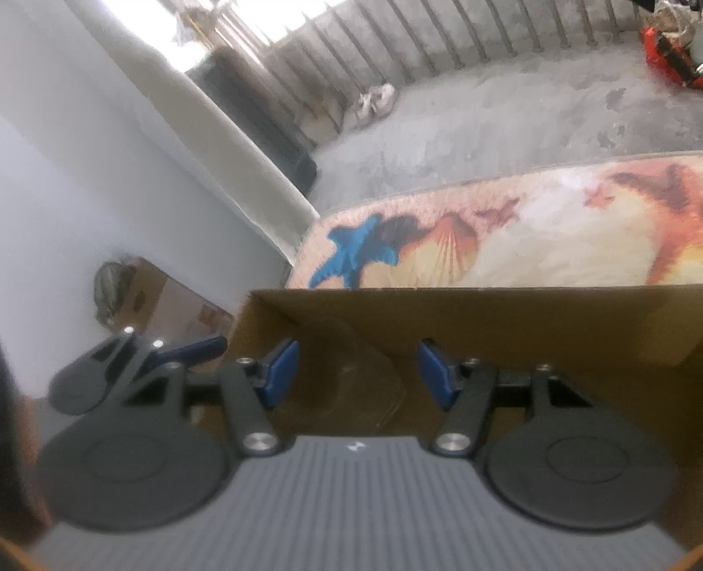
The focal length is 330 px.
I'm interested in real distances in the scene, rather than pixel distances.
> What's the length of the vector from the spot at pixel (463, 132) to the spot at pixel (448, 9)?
0.82 m.
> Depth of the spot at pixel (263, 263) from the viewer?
1.29 m.
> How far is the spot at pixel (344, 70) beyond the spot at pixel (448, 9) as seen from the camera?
0.53 m.
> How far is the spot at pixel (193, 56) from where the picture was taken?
1.63 m.
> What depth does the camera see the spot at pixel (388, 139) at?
1.63 m.
